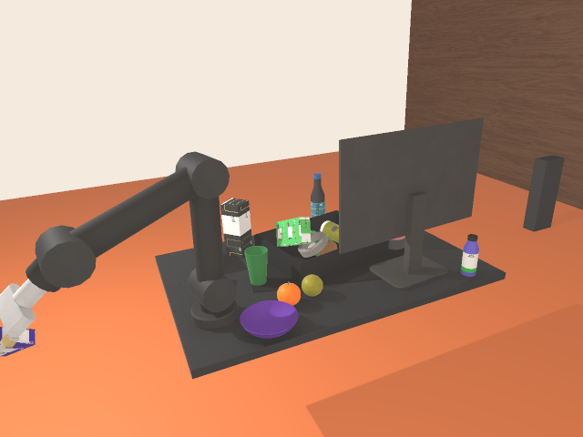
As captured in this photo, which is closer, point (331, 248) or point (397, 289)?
point (397, 289)

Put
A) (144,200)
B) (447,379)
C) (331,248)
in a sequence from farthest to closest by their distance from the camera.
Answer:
(447,379), (331,248), (144,200)

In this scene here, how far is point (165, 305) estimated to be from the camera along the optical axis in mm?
2692

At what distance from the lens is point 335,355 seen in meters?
2.185

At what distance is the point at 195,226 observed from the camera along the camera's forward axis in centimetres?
110.2

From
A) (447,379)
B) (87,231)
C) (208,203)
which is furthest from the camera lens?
(447,379)

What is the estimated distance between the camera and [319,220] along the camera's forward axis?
68.35 inches

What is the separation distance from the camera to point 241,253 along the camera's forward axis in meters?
1.570

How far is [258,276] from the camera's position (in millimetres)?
1368

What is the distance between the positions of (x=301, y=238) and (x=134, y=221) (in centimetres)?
61.4

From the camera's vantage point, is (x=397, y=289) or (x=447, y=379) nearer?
(x=397, y=289)

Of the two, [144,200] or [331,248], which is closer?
[144,200]

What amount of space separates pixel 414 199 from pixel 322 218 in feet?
1.682

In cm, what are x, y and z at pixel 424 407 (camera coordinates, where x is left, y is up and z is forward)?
(-58.2, -82.5, 184.8)

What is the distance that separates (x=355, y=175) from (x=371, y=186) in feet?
0.230

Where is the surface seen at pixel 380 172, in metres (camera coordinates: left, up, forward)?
(-0.259, 0.134, 1.235)

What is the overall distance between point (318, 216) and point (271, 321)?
2.096 ft

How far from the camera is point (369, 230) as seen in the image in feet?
4.221

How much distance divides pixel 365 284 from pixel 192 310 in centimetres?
54.8

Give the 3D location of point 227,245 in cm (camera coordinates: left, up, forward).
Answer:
(24.1, -10.1, 158.8)

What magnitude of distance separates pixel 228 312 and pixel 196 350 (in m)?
0.137

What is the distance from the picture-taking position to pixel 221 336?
1149 mm

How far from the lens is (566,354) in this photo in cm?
211.9
